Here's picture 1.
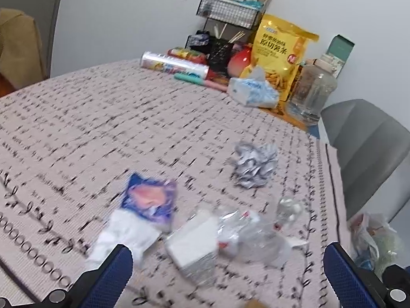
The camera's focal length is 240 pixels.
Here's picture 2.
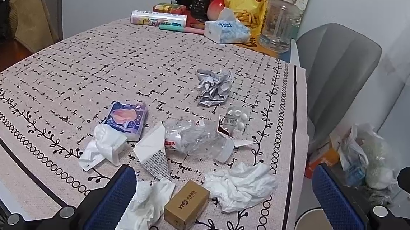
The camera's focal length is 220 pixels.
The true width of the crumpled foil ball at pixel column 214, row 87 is 6.1 centimetres.
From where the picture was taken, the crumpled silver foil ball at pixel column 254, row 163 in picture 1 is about 33.4 centimetres away.
